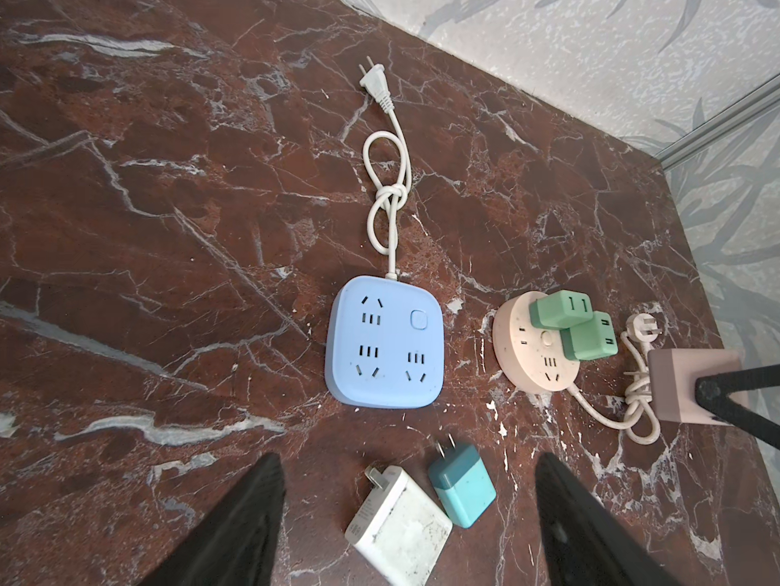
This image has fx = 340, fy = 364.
The correct sideways move for the gripper to line up with the teal plug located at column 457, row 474 is to the right.
The gripper lines up with the blue square power strip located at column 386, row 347 by moving to the left.
Sliding the blue square power strip over to the teal plug would move it in the image in this vertical direction: down.
